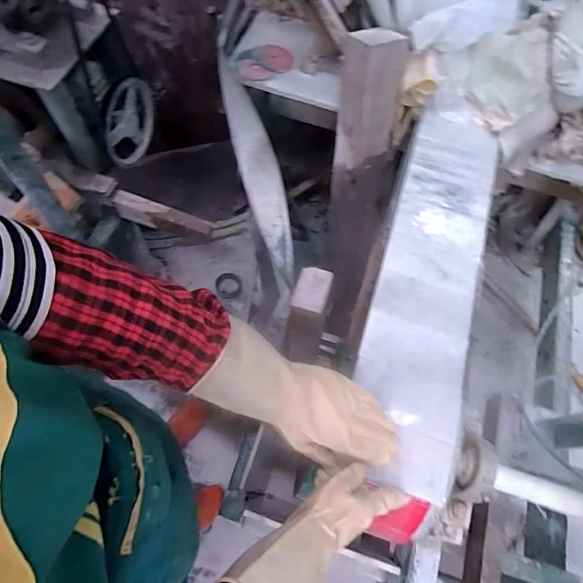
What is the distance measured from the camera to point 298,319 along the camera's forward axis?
0.646m

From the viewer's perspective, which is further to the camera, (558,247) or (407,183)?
(558,247)

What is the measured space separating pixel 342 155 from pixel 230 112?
26.0 centimetres

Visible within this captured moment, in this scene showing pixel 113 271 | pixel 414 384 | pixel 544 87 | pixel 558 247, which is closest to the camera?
pixel 113 271

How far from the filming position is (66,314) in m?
0.278

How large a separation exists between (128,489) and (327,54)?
90.2cm

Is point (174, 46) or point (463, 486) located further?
point (174, 46)

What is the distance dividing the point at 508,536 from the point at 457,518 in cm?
69.3

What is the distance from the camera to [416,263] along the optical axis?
0.647 metres

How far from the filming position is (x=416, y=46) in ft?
2.315

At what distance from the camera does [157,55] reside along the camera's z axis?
48.80 inches

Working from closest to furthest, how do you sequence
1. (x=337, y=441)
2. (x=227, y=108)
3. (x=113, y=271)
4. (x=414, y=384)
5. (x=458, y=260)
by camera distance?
(x=113, y=271) < (x=337, y=441) < (x=414, y=384) < (x=458, y=260) < (x=227, y=108)

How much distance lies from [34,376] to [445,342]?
50.8 centimetres

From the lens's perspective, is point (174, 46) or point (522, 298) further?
point (522, 298)

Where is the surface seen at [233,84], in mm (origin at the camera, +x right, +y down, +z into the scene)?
(-124, -446, 883)

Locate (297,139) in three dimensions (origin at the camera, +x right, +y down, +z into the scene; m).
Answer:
(0.024, -0.638, 1.721)

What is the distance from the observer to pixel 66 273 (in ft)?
0.924

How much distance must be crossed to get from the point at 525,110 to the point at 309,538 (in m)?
0.776

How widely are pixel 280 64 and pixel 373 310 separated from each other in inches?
25.54

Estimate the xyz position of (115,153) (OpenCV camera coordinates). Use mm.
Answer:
(-417, -327, 972)

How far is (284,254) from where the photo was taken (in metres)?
0.750

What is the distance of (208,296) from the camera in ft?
1.355

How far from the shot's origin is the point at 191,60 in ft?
4.140
